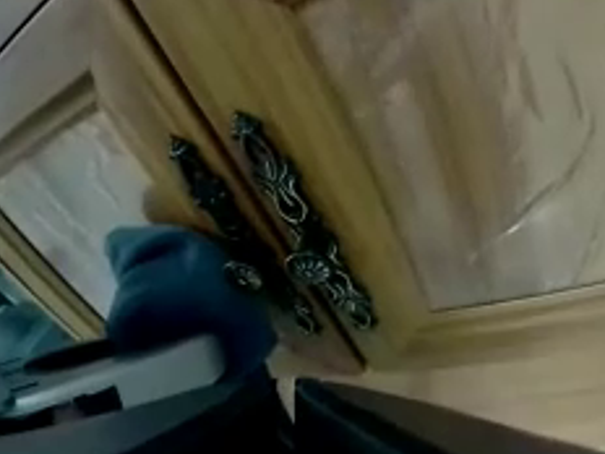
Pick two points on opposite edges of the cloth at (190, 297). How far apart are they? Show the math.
Actual size ≈ 8.2 cm
Opposite edges: (115, 278), (269, 317)
Size in pixels = √((269 − 115)² + (317 − 278)²) = 159 px
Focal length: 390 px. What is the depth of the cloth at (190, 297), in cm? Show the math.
Depth = focal length × actual size ÷ size in pixels = 390 × 8.2 ÷ 159 = 20.1 cm
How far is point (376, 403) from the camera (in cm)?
8.9
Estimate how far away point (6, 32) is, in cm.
15.8
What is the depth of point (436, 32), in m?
0.124
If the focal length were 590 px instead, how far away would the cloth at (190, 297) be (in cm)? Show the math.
Depth = focal length × actual size ÷ size in pixels = 590 × 8.2 ÷ 159 = 30.4 cm
